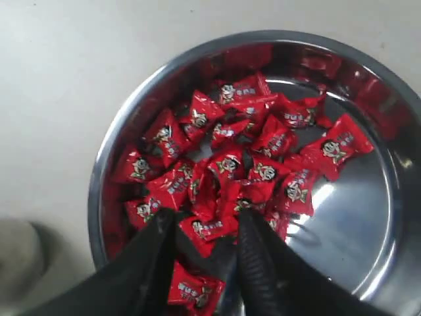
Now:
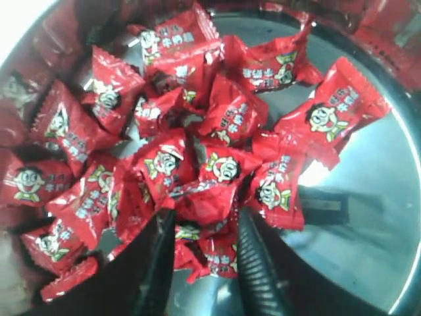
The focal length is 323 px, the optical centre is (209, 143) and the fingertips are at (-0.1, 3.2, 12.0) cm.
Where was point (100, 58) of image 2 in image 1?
[198, 96]
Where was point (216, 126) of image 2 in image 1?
[264, 145]
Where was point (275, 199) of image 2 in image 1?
[297, 194]
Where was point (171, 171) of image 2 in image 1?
[232, 170]
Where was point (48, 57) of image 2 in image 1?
[165, 92]
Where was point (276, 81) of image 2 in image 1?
[304, 123]
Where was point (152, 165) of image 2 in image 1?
[221, 165]
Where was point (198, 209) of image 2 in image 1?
[250, 194]
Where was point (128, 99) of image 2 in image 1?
[212, 123]
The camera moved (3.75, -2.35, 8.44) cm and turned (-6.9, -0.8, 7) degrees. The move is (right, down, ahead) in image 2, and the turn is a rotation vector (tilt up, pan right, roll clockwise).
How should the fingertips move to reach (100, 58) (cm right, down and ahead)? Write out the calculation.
Same point in image 1: (198, 96)
Lens distortion: small
Without the rotation = (198, 96) rotated by (6.9, 0.8, -7) degrees = (194, 57)
Shift in x = 194 - 100 = 94 px
Pixels from centre = 194 - 209 = -15 px
Depth = (focal length * move right - pixels from centre * move ahead) / shift = (323 * 3.75 - (-15) * 8.44) / 94 = (1211.25 - (-126.6)) / 94 = 1337.85 / 94 = 14.2 cm
Right of the camera = (x - centre x) * depth / focal length = (100 - 209) * 14.2 / 323 = -4.8 cm
Down from the camera = (y - centre y) * depth / focal length = (58 - 143) * 14.2 / 323 = -3.7 cm
From the fingertips = (right, down, depth) - fingertips = (-4.8, -3.7, 14.2) - (-0.1, 3.2, 12.0) = (-4.7, -6.9, 2.2) cm
Between the fingers? no
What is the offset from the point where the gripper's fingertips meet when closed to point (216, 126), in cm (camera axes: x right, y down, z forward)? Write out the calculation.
Same point in image 1: (264, 145)
Lens distortion: small
Without the rotation = (264, 145) rotated by (6.9, 0.8, -7) degrees = (267, 99)
Shift in x = 267 - 216 = 51 px
Pixels from centre = 267 - 209 = 58 px
Depth = (focal length * move right - pixels from centre * move ahead) / shift = (323 * 3.75 - 58 * 8.44) / 51 = (1211.25 - 489.52) / 51 = 721.73 / 51 = 14.2 cm
Right of the camera = (x - centre x) * depth / focal length = (216 - 209) * 14.2 / 323 = 0.3 cm
Down from the camera = (y - centre y) * depth / focal length = (126 - 143) * 14.2 / 323 = -0.7 cm
From the fingertips = (right, down, depth) - fingertips = (0.3, -0.7, 14.2) - (-0.1, 3.2, 12.0) = (0.4, -3.9, 2.2) cm
Between the fingers? no
